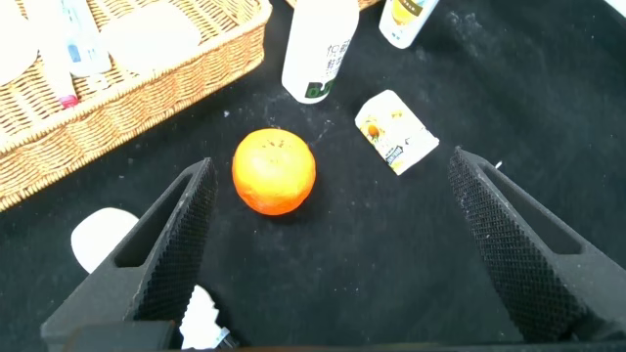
**Before I pick it up, is the orange at pixel (272, 160) wider than 4 cm?**
yes

**Distance of the orange at pixel (272, 160) relative to the wavy white bottle at pixel (325, 22)? Answer in cm.**
around 12.8 cm

